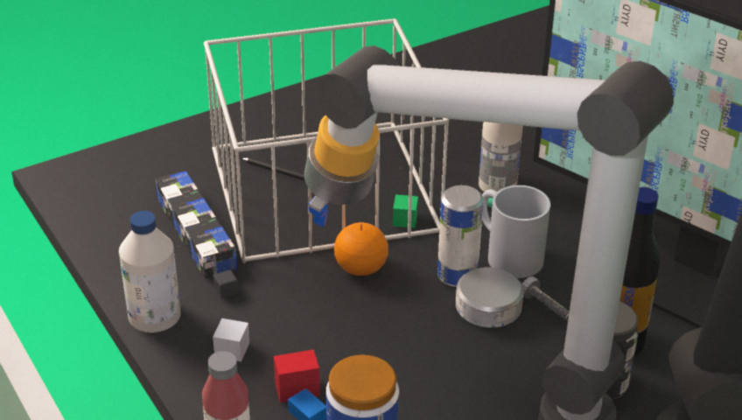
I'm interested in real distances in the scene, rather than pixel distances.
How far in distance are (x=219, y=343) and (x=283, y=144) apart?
0.262 m

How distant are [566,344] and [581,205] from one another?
1.495 ft

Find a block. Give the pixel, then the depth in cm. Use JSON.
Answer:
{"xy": [232, 338], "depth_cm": 161.5}

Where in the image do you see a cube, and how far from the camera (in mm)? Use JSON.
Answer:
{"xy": [403, 211], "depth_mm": 1824}

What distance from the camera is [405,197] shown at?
184.3 centimetres

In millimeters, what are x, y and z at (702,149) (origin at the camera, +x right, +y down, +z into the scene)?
(409, -75, 1644)

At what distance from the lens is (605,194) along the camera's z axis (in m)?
1.311

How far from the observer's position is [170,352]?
64.69 inches

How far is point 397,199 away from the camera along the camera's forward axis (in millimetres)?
1838

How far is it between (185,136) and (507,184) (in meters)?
0.495

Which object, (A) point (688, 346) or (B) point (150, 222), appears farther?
(B) point (150, 222)

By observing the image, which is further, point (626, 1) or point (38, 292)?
point (38, 292)

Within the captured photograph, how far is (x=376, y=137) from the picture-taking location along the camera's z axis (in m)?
1.505

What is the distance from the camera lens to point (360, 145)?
4.898 ft

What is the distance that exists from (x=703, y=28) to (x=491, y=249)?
1.333 ft

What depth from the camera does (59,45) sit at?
12.270ft

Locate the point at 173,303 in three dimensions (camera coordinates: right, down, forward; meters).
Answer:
(-0.247, 0.117, 1.663)

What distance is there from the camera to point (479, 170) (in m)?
1.903

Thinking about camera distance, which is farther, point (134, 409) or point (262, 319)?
point (134, 409)
